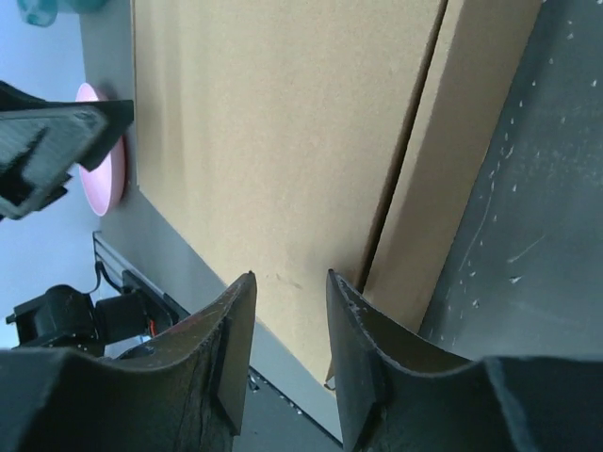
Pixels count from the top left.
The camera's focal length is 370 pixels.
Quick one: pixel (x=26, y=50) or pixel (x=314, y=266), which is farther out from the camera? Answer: Pixel (x=26, y=50).
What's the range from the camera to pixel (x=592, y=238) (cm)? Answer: Around 13.8 centimeters.
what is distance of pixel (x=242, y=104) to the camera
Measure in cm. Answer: Around 18.6 centimeters.
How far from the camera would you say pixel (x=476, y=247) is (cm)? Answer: Around 17.2 centimeters.
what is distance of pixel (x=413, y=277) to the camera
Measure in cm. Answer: Around 16.5 centimeters.
